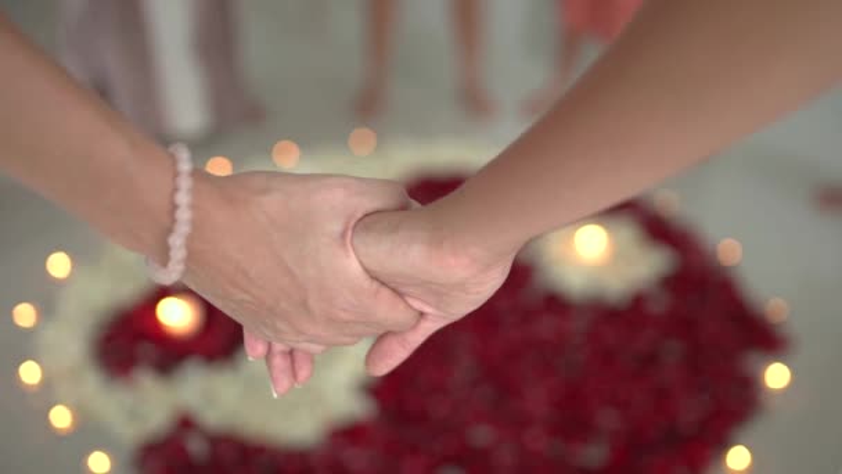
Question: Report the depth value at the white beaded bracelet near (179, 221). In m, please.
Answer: 0.598

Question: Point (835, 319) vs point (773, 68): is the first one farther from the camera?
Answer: Yep.

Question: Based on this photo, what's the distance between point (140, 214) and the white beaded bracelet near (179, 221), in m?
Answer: 0.018

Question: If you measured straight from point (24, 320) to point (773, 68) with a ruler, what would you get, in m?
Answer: 0.493

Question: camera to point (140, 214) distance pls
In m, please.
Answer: 0.591

